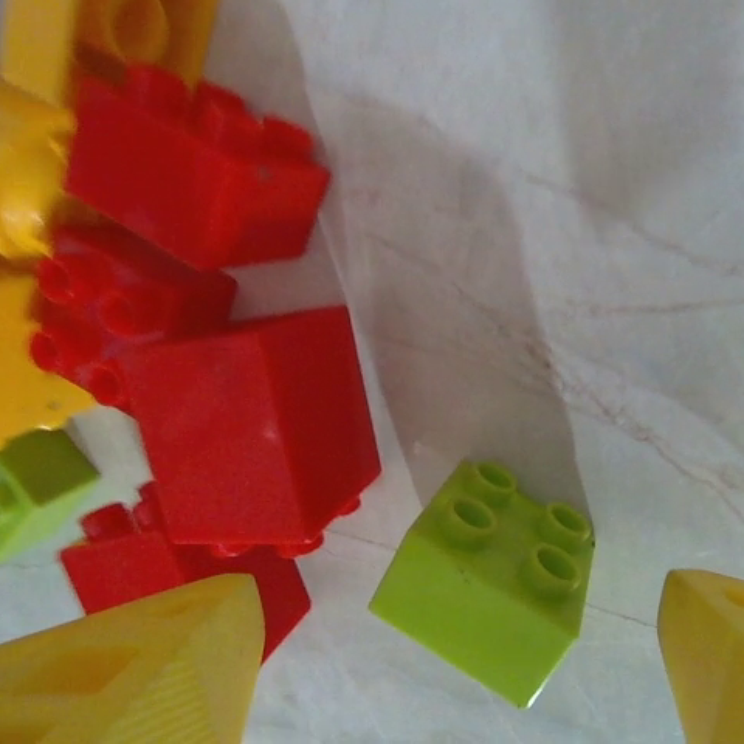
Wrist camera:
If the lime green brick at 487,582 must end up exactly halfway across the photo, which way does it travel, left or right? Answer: Left.
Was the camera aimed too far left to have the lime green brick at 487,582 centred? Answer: Yes.
